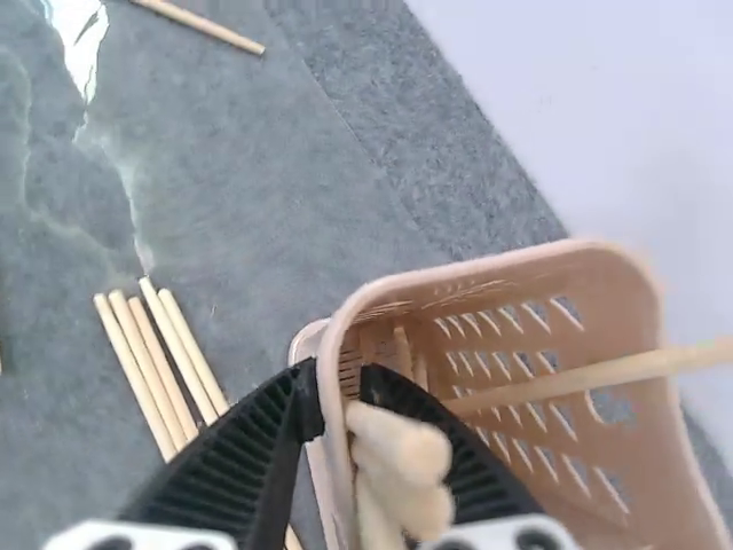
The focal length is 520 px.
Q1. Could you check which is nearer to the camera, the surface at (357, 109) or the surface at (219, 343)?
A1. the surface at (219, 343)

Q2. How long would a straight line from the surface at (118, 397) to the surface at (357, 109) be? No need to be exact.
A2. 198 mm

Q3. Now determine: the surface at (118, 397) or the surface at (239, 20), which is farther from the camera?
A3. the surface at (239, 20)

Q4. please estimate depth for the surface at (263, 224)
No need to be exact.
A4. 269 mm

Q5. Estimate how far from the lens the surface at (282, 298) is. No need to be exact.
A5. 266 mm

